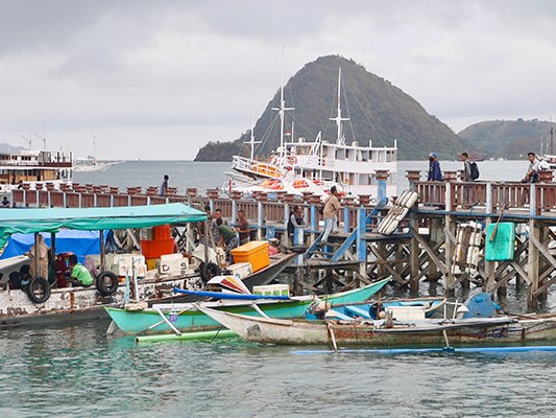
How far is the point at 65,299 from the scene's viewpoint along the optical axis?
28.5 meters

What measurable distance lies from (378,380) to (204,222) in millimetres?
10343

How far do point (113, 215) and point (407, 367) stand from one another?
9.88 meters

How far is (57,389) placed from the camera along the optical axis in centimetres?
2140

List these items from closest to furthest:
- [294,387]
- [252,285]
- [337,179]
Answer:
[294,387], [252,285], [337,179]

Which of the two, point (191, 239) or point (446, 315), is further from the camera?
point (191, 239)

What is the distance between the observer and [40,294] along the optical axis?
28.1m

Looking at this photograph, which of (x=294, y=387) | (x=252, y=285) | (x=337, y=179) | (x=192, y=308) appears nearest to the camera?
(x=294, y=387)

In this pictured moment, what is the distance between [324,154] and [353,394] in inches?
1742

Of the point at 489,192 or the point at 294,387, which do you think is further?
the point at 489,192

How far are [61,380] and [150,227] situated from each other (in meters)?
9.24

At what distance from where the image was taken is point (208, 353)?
24460 millimetres

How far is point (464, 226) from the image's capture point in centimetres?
3098

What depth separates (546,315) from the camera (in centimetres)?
2479

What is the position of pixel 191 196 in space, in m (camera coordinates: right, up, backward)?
(-3.01, 0.42, -41.89)

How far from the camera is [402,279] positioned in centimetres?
3476

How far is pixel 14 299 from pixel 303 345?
7.38 m

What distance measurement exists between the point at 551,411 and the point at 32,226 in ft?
44.9

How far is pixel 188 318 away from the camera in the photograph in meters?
26.1

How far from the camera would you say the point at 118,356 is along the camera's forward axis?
2439 centimetres

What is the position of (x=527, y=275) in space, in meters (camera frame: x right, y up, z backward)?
(6.26, -1.67, -29.78)

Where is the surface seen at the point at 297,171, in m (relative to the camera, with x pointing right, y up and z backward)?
(1.06, 1.98, -63.91)

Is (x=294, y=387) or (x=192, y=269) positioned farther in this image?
(x=192, y=269)
